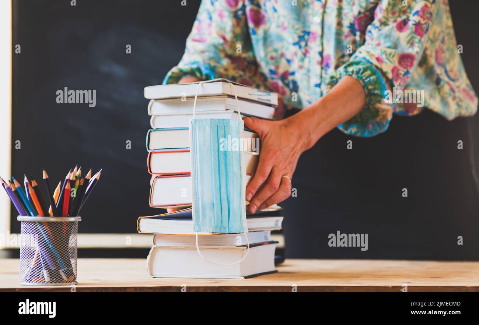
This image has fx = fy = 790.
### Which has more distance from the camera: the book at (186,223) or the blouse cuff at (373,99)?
blouse cuff

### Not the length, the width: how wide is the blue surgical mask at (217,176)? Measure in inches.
3.2

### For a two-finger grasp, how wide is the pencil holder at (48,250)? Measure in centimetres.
9.8

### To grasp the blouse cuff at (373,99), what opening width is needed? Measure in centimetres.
10.0

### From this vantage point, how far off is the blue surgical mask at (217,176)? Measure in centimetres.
116.5

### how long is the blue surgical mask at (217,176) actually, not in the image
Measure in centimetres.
26.8

